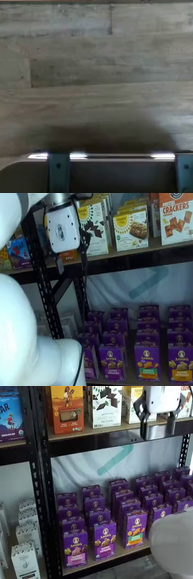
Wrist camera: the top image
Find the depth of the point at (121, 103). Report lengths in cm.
94.7
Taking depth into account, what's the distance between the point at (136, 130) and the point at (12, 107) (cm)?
36.4
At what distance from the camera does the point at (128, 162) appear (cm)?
61.9
